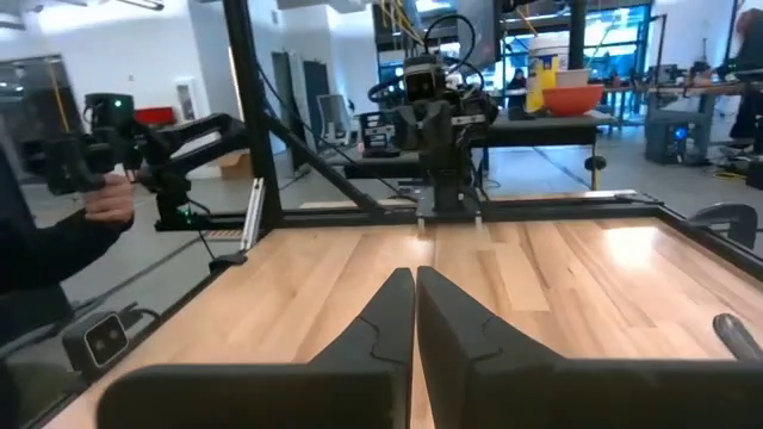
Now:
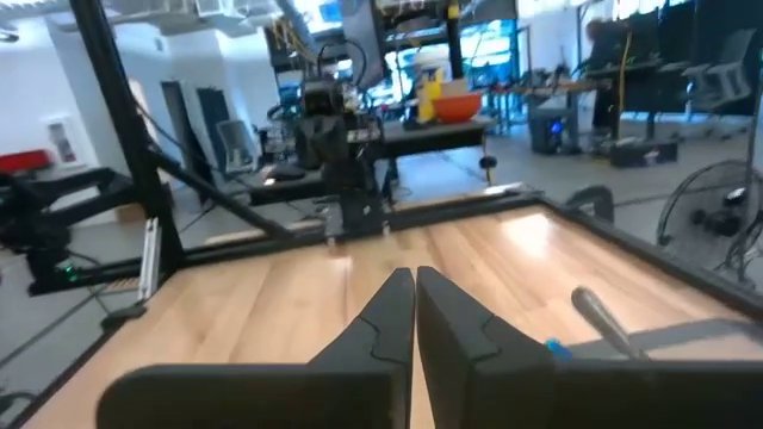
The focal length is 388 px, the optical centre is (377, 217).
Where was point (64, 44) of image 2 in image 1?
[199, 14]
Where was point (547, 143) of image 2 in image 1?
[666, 150]
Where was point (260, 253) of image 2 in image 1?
[352, 224]
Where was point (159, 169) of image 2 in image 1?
[270, 132]
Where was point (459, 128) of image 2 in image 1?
[570, 122]
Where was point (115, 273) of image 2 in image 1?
[222, 222]
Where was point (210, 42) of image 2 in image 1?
[320, 16]
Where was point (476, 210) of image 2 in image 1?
[580, 212]
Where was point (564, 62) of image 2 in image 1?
[704, 58]
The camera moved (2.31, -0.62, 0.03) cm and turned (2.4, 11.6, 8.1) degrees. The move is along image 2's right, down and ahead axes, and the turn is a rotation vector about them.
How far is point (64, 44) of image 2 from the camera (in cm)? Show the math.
In image 1: (199, 14)
Lens distortion: small
Without the rotation = (199, 14) rotated by (-2.4, -11.6, -8.1) degrees = (68, 45)
Shift in x = 68 - 64 = 4 px, too small to triangulate
Estimated depth: about 427.0 cm
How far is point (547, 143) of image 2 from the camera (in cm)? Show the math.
In image 1: (666, 150)
Lens distortion: small
Without the rotation = (666, 150) rotated by (-2.4, -11.6, -8.1) degrees = (548, 143)
Shift in x = 548 - 547 = 1 px, too small to triangulate
Estimated depth: about 474.0 cm
